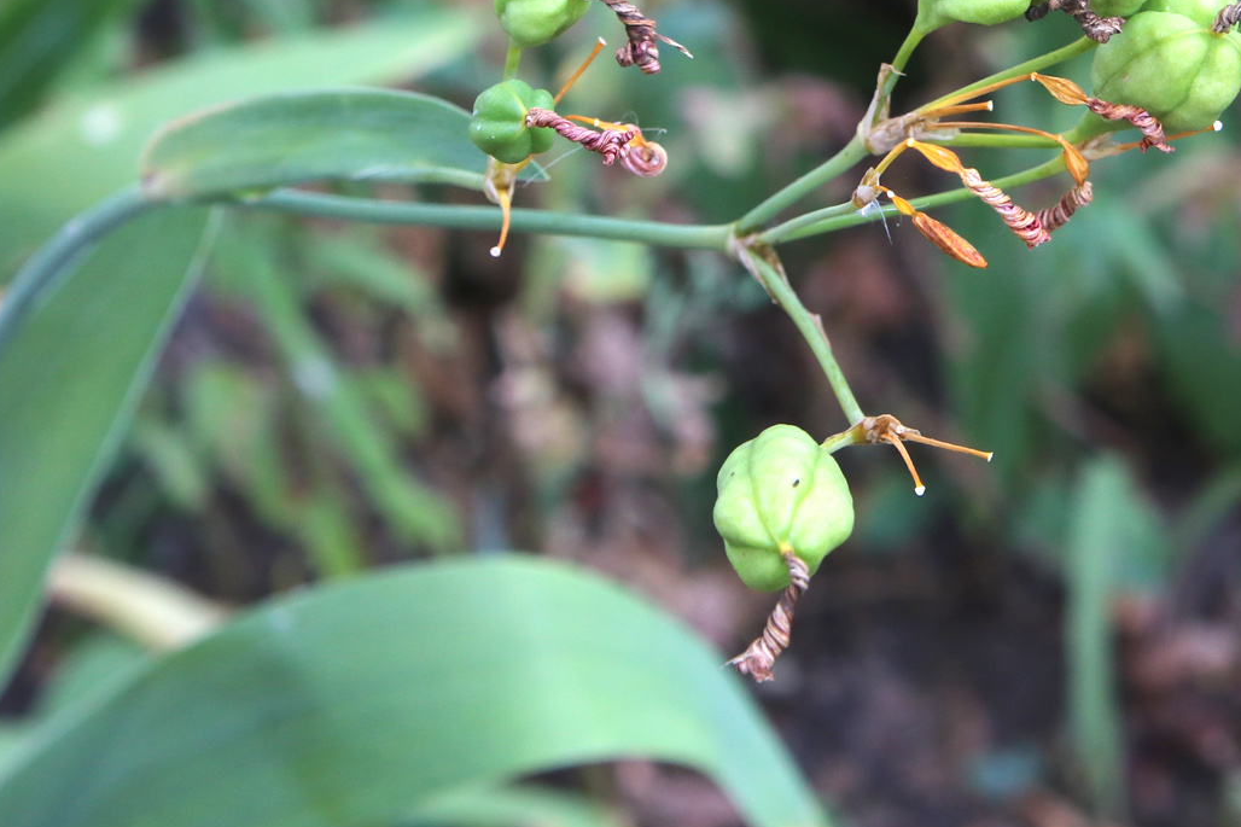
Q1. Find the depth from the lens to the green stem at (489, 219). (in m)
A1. It's roughly 0.255 m from the lens.

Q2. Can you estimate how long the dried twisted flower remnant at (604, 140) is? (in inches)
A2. Approximately 0.8 in.

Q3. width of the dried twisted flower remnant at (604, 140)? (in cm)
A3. Just about 0.5 cm.

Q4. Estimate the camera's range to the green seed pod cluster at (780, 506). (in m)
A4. Around 0.228 m.

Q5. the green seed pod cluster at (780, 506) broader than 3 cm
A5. no

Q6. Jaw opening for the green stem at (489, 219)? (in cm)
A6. It's about 0.3 cm across.

